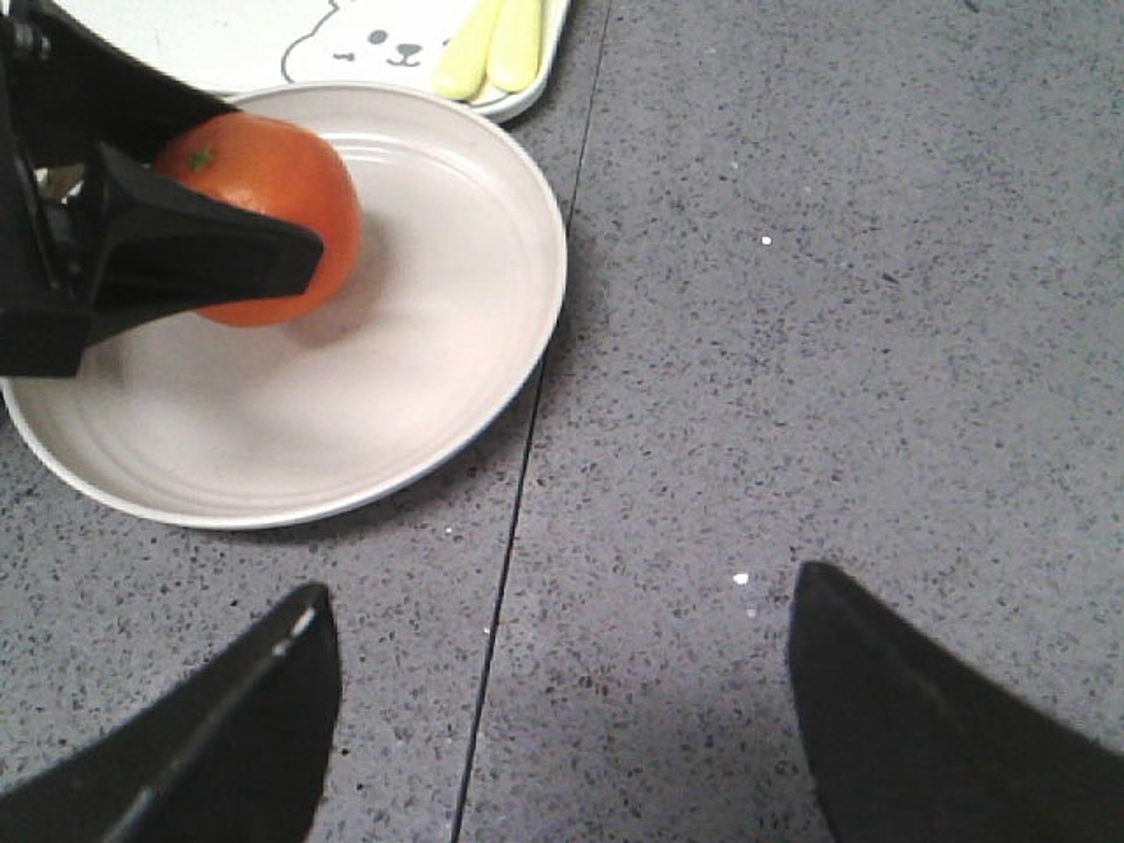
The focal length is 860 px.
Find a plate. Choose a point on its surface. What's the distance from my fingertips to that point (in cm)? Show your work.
Where the fingertips would meet: at (572, 636), depth ≈ 11.7 cm
Plate: at (406, 404), depth ≈ 29.9 cm
Forward = object depth - fingertip depth = 29.9 - 11.7 = 18.2 cm
Right of the fingertips ≈ -5.7 cm
Down from the fingertips ≈ -3.1 cm
Total distance = √(forward² + right² + down²) = √(18.2² + (-5.7)² + (-3.1)²) = 19.3 cm
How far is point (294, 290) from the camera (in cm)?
26.4
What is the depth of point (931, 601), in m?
0.251
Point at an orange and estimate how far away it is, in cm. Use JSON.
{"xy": [283, 201], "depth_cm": 27.8}
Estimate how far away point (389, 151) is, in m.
0.364
